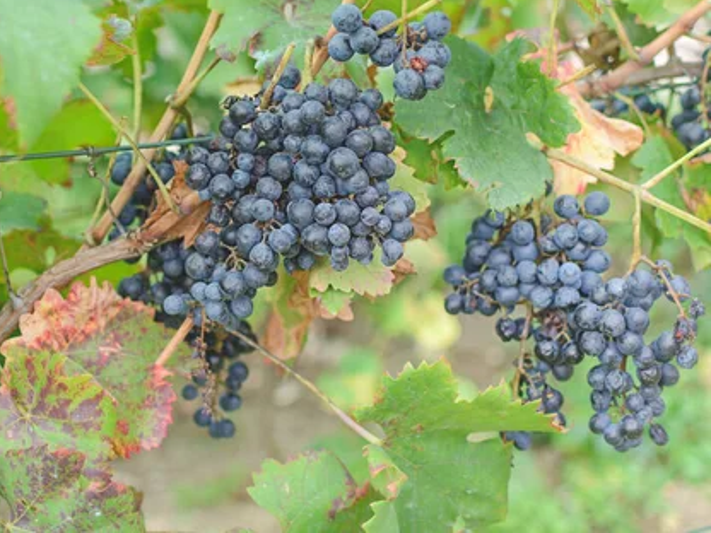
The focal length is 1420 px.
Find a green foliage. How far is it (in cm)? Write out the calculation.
Position in the image: (494, 120)
Endpoints: (448, 41), (542, 192)
Apparent size = sqrt((542 - 448)^2 + (192 - 41)^2) = 178 px
Real size ≈ 12.1 cm
Depth = focal length * real size / apparent size = 1420 * 12.1 / 178 = 96.5 cm
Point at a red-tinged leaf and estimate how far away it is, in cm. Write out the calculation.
Position in the image: (110, 356)
Endpoints: (55, 291), (168, 427)
Apparent size = sqrt((168 - 55)^2 + (427 - 291)^2) = 177 px
Real size ≈ 11.8 cm
Depth = focal length * real size / apparent size = 1420 * 11.8 / 177 = 94.7 cm
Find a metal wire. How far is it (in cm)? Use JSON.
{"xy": [45, 154], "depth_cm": 94.7}
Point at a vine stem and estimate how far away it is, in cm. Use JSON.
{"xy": [28, 306], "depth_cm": 94.4}
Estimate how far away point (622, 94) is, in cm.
109.6
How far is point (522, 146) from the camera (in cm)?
96.6
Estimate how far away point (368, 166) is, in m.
0.862
